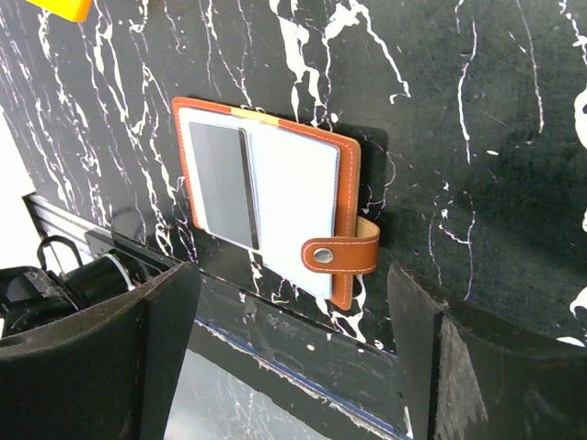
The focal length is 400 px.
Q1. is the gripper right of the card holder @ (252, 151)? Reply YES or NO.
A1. YES

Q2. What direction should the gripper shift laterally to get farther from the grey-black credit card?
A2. right

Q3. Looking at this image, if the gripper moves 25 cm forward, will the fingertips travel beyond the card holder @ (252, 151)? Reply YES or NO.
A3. YES

